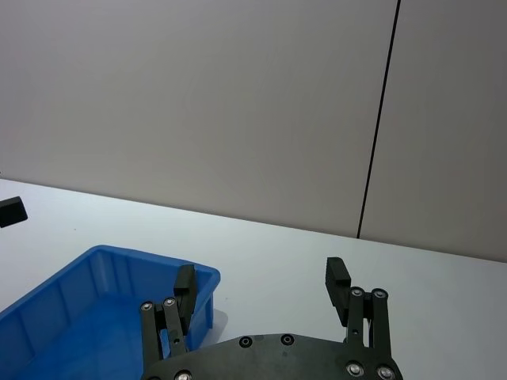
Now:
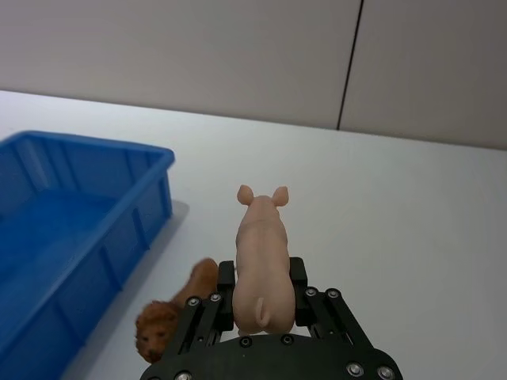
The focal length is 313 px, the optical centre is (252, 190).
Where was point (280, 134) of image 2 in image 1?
[306, 241]
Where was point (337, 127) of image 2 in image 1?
[358, 235]
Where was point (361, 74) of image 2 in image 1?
[377, 191]
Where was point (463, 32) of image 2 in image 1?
[461, 164]
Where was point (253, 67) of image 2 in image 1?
[282, 182]
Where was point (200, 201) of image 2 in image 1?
[237, 310]
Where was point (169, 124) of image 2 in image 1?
[208, 228]
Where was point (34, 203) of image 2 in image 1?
[96, 306]
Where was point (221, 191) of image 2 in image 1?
[255, 300]
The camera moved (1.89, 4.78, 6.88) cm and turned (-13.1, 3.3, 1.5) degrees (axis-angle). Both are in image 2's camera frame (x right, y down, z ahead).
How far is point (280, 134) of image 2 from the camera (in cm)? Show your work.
Same point in image 1: (306, 241)
Lens distortion: small
With the camera's turn undone = (306, 241) rotated by (13.1, -3.3, -1.5) degrees = (287, 168)
Disparity in y = 168 - 134 = 34 px
Pixels from centre = 168 - 190 = -22 px
Depth = (focal length · move down - pixels from centre · move ahead) / disparity = (313 · 4.78 - (-22) · 6.88) / 34 = (1496.14 - (-151.36)) / 34 = 1647.5 / 34 = 48.5 cm
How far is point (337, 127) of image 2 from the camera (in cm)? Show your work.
Same point in image 1: (358, 235)
Lens distortion: small
With the camera's turn undone = (358, 235) rotated by (13.1, -3.3, -1.5) degrees = (338, 160)
Disparity in y = 160 - 127 = 33 px
Pixels from centre = 160 - 190 = -30 px
Depth = (focal length · move down - pixels from centre · move ahead) / disparity = (313 · 4.78 - (-30) · 6.88) / 33 = (1496.14 - (-206.4)) / 33 = 1702.54 / 33 = 51.6 cm
